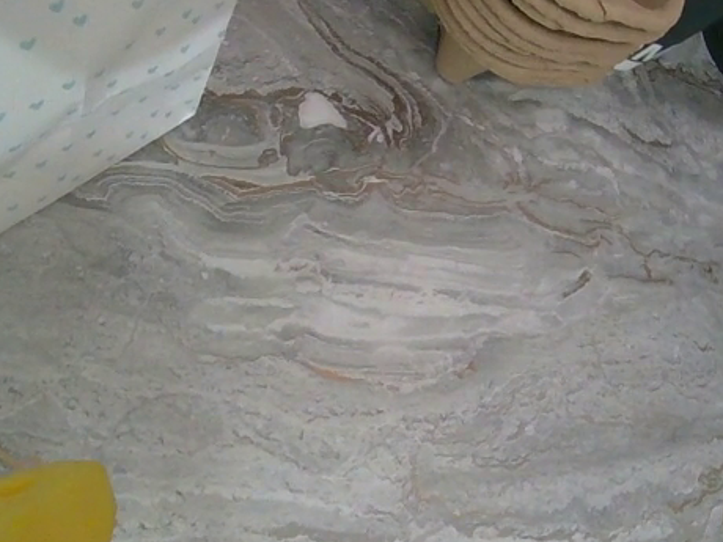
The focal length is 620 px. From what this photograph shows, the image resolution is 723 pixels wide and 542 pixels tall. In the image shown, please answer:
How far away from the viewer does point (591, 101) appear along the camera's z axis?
34.3cm

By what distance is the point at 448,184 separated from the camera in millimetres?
285

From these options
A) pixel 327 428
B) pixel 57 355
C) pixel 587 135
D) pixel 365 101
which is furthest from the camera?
pixel 587 135

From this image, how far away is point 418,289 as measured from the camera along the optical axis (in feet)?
0.863

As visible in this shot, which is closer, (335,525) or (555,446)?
(335,525)

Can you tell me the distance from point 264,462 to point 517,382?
0.379 ft

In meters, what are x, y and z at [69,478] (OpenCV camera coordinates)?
(-0.040, 0.028, 0.088)

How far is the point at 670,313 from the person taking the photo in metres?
0.318

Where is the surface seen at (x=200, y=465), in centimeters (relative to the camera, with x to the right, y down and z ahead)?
(-5.3, 6.5, 21.1)

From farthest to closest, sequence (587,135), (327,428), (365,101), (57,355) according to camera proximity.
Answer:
1. (587,135)
2. (365,101)
3. (327,428)
4. (57,355)

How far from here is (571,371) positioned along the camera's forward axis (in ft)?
0.925

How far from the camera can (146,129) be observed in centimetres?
22.4

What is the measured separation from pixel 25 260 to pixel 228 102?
3.80 inches

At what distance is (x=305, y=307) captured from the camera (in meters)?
0.241

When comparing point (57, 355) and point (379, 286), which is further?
point (379, 286)

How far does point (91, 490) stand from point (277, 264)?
0.154 meters

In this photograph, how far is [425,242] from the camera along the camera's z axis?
0.272 m

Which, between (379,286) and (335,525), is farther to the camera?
(379,286)

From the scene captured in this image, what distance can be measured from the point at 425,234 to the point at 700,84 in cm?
25.6

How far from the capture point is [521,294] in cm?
28.3

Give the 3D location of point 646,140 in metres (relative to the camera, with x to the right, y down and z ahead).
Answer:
(0.169, -0.078, 0.352)

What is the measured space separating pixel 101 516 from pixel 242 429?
0.126 m

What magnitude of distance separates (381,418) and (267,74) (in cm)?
15.1
